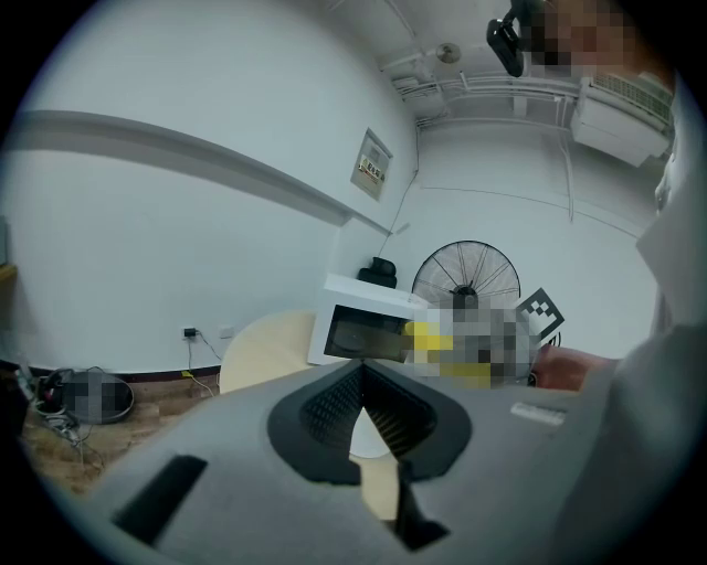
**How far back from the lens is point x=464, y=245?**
In camera coordinates, point x=464, y=245 has a depth of 103.9 centimeters.

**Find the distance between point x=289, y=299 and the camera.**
Point x=289, y=299 appears at a camera distance of 131.2 centimeters.

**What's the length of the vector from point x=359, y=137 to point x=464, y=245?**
From point x=359, y=137 to point x=464, y=245 it is 119.1 centimeters.

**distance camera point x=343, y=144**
Point x=343, y=144 lies at roughly 104.6 centimeters from the camera.

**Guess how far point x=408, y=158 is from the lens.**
From where the picture was taken, point x=408, y=158 is about 168.6 centimeters away.

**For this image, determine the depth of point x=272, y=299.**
The estimated depth of point x=272, y=299 from the camera is 119.0 centimeters.

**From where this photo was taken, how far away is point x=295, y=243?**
In camera coordinates, point x=295, y=243 has a depth of 120.9 centimeters.

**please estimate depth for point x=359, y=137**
Point x=359, y=137 has a depth from the camera of 112.4 centimeters.

